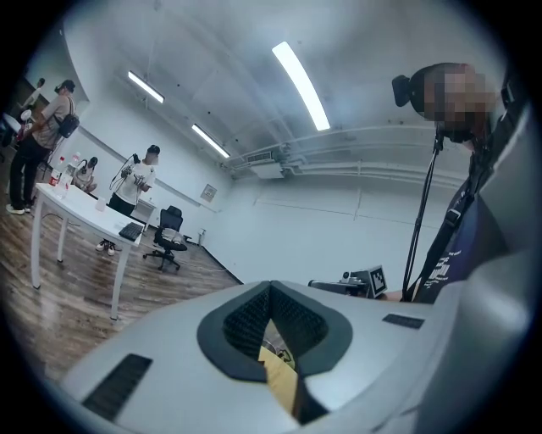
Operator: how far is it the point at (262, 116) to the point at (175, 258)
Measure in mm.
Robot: About 3646 mm, straight-line.
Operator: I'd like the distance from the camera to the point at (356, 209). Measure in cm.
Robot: Its depth is about 221.9 cm.
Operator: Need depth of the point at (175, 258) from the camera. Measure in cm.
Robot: Its depth is about 242.0 cm.
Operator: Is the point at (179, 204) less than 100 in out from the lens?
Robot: no
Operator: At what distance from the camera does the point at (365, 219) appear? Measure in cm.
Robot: 205.5 cm.
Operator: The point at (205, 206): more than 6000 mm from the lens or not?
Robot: no
